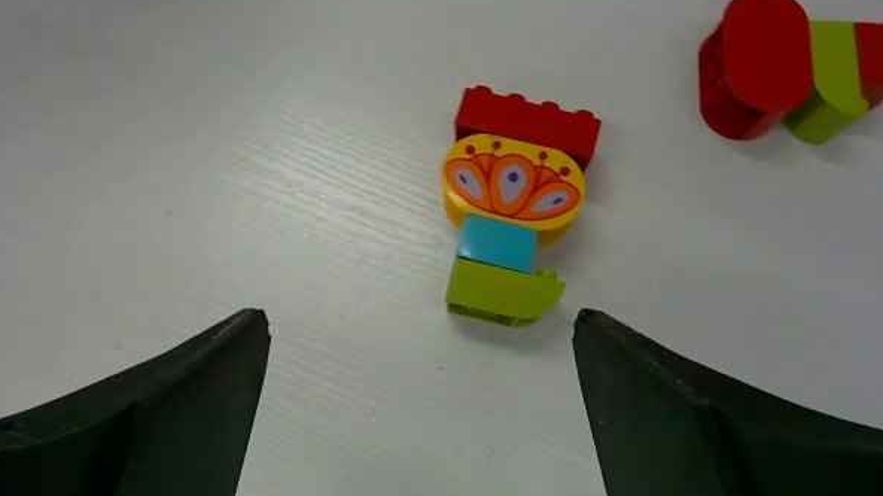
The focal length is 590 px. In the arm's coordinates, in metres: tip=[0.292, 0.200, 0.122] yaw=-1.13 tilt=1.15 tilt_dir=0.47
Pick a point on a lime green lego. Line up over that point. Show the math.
Lime green lego: at (837, 102)
Where the gripper would land: (440, 363)
Error right in the image ≈ 0.174 m
Error up in the image ≈ 0.107 m
Image right, in the arm's axes = (cos(yaw), sin(yaw)) = (cos(-1.13), sin(-1.13)) = (0.427, -0.904)
Image up, in the arm's axes = (-sin(yaw), cos(yaw)) = (0.904, 0.427)
Move = error right × image right + error up × image up = 0.174 × (0.427, -0.904) + 0.107 × (0.904, 0.427) = (0.171, -0.112) m
Goal = tip + move = (0.292, 0.200) + (0.171, -0.112) = (0.463, 0.088) m
Distance to move = √(0.171² + (-0.112)²) = 0.204 m
Lined up to begin with (within 0.02 m)? 0.204 ≥ 0.02, so no
